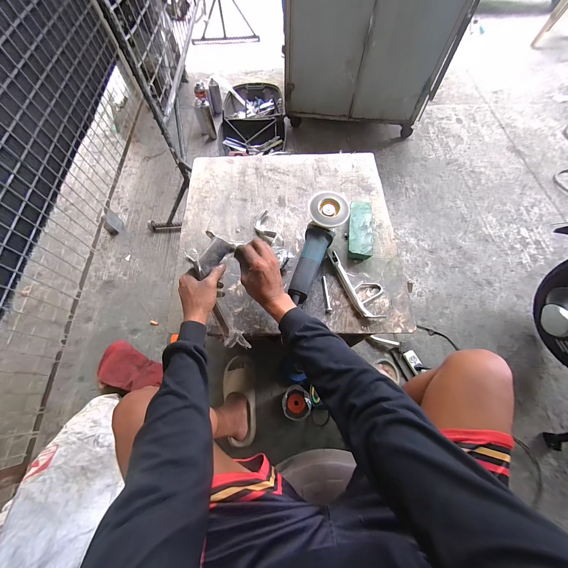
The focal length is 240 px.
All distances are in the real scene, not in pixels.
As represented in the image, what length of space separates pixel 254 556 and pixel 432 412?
36.3 cm

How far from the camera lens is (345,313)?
1.931 ft

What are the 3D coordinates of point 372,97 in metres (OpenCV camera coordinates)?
(0.504, -1.059, 1.356)

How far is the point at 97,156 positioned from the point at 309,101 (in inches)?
46.37

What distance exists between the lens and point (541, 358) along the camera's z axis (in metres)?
0.993

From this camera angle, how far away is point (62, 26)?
0.999 meters

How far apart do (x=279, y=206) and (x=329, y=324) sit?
38.2cm

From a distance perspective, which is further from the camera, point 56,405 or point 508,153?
point 508,153

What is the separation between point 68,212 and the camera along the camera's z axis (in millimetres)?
966

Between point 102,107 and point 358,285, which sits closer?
point 358,285

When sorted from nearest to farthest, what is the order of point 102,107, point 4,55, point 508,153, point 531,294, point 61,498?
point 61,498, point 4,55, point 531,294, point 102,107, point 508,153

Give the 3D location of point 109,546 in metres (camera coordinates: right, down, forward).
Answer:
(-0.170, 0.257, 0.234)

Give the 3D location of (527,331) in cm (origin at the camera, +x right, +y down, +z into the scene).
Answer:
(105.1, 20.3, 103.4)

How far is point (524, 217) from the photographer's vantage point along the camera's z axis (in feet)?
4.244

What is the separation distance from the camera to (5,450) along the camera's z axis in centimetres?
69.6

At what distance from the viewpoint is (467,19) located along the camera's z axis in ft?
3.457

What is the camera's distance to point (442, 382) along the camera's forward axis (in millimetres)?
449

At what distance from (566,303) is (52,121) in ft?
6.275

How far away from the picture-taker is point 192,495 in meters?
0.306

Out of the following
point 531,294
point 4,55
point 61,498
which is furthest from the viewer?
point 531,294

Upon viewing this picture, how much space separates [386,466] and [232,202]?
2.299ft

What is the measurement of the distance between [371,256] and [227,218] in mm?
420

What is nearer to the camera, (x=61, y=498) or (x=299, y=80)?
(x=61, y=498)
